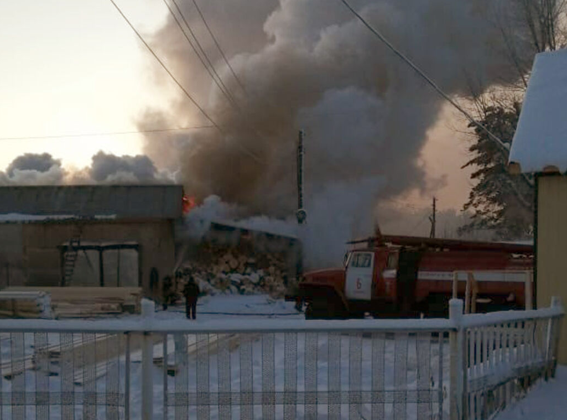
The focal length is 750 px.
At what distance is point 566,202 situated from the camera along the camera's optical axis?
1027 centimetres

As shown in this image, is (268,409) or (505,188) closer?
(268,409)

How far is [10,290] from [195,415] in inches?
892

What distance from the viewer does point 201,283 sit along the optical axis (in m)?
31.9

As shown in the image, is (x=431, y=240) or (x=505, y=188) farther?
(x=505, y=188)

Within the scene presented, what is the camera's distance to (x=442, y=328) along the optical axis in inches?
247

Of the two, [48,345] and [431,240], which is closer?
[48,345]

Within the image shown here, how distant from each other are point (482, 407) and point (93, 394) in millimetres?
3475

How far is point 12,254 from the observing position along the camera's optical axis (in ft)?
102

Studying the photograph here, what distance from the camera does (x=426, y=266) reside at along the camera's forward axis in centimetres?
1933

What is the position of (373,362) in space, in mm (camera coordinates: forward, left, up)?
(6233, -748, -1264)

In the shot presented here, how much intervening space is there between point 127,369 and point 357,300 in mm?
14543

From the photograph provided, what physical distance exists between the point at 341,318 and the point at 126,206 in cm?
1397

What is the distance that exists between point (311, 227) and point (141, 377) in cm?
3206

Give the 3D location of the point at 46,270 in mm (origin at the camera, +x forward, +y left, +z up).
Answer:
(30645, 9807, -2515)

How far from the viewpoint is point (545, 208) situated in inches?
412

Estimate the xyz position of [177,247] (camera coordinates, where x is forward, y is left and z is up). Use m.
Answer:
(32.10, 4.55, -1.62)

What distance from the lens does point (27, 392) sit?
591cm

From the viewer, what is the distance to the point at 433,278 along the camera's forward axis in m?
19.1

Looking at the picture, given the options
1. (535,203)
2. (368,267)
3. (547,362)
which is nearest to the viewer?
(547,362)

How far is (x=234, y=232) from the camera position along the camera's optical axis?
33781 mm

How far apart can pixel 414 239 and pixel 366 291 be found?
1.92 m

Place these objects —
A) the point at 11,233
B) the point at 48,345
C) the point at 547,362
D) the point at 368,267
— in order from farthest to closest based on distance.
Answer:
the point at 11,233 → the point at 368,267 → the point at 547,362 → the point at 48,345
